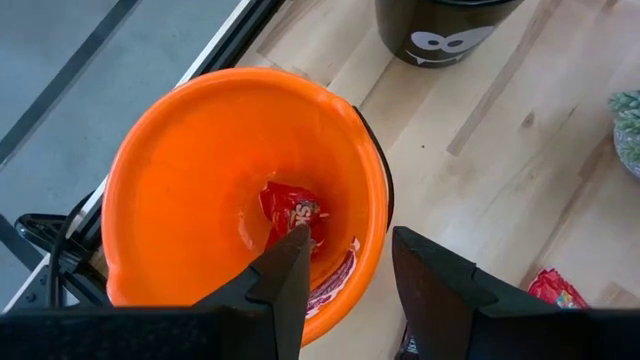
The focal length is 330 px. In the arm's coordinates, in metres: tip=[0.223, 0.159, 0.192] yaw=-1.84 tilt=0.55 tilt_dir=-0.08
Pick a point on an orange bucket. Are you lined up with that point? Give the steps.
Orange bucket: at (171, 150)
Going straight down, the gripper lands at: (356, 242)
Error right in the picture ≈ -0.125 m
Error up in the picture ≈ 0.062 m
Picture right, in the arm's axes = (cos(yaw), sin(yaw)) = (cos(-1.84), sin(-1.84)) = (-0.266, -0.964)
Picture up, in the arm's axes = (-sin(yaw), cos(yaw)) = (0.964, -0.266)
Move = error right × picture right + error up × picture up = -0.125 × (-0.266, -0.964) + 0.062 × (0.964, -0.266) = (0.093, 0.104) m
Target = tip + move = (0.223, 0.159) + (0.093, 0.104) = (0.316, 0.263) m
Distance to move = √(0.093² + 0.104²) = 0.140 m
Lined up (within 0.02 m)? 0.140 ≥ 0.02, so no
